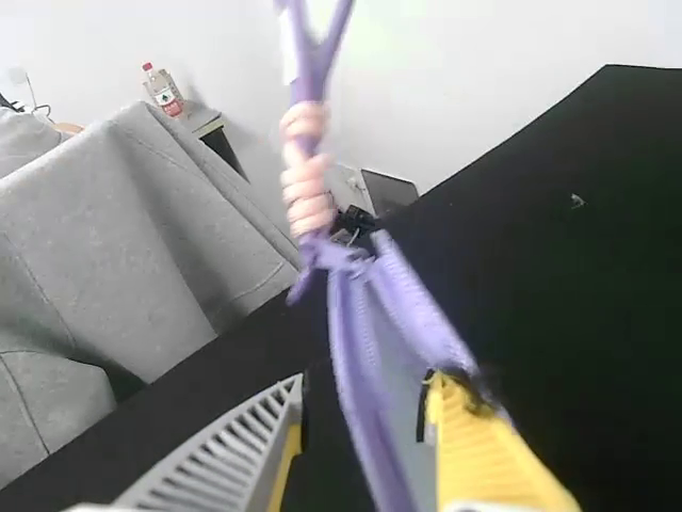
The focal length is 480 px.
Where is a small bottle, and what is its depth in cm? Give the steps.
Position in the image: (160, 84)
Edges: (150, 95), (173, 82)
Size in the image = √((173 − 150)² + (95 − 82)²) = 26 px
Physical size ≈ 10.1 cm
Distance = focal length × physical size ÷ size in the image = 480 × 10.1 ÷ 26 = 186.5 cm
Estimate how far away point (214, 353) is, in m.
0.500
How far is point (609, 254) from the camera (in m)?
0.389
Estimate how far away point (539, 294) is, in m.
0.388
